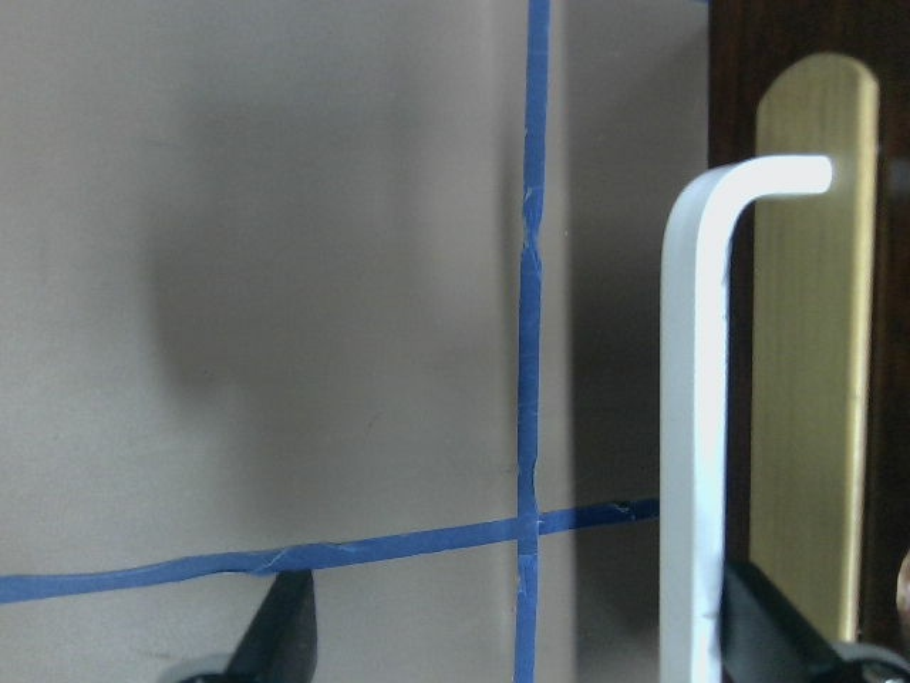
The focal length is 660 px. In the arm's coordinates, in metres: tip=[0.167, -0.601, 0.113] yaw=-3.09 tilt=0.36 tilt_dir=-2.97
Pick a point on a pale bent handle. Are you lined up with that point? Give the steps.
Pale bent handle: pixel (705, 212)
Where the gripper would land: (389, 464)
Gap right in the image: about 0.038 m
Gap up in the image: about 0.086 m
Image right, in the arm's axes = (cos(yaw), sin(yaw)) = (cos(-3.09), sin(-3.09)) = (-0.999, -0.052)
Image up, in the arm's axes = (-sin(yaw), cos(yaw)) = (0.052, -0.999)
Move = gap right * image right + gap up * image up = 0.038 * (-0.999, -0.052) + 0.086 * (0.052, -0.999) = (-0.033, -0.088) m
New position = tip + move = (0.167, -0.601) + (-0.033, -0.088) = (0.134, -0.689) m
Distance to move = sqrt((-0.033)^2 + (-0.088)^2) = 0.094 m
Lined up (within 0.02 m)? 0.094 >= 0.02, so no
